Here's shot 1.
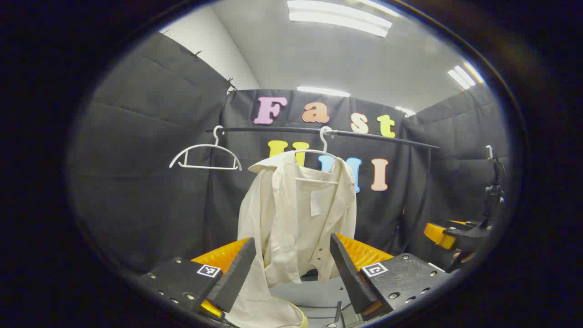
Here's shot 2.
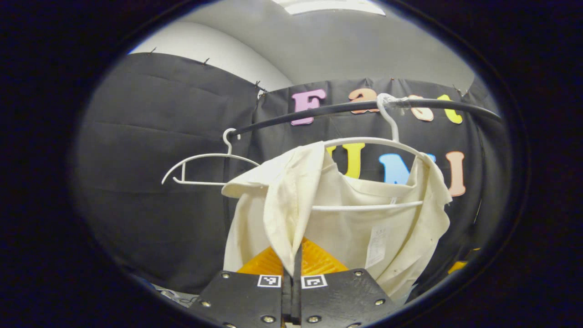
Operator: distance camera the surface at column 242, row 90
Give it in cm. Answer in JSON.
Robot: {"value_cm": 116.9}
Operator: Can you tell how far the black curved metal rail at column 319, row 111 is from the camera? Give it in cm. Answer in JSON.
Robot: {"value_cm": 26.4}
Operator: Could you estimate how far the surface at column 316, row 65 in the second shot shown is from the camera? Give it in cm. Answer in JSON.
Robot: {"value_cm": 189.9}
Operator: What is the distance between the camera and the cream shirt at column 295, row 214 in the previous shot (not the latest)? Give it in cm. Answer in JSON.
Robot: {"value_cm": 39.5}
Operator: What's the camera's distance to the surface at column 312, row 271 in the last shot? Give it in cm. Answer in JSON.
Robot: {"value_cm": 8.0}
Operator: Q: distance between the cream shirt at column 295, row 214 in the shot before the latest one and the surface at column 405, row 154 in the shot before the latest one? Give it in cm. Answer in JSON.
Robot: {"value_cm": 106.2}
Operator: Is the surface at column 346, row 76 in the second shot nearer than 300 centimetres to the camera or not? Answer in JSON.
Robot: {"value": true}
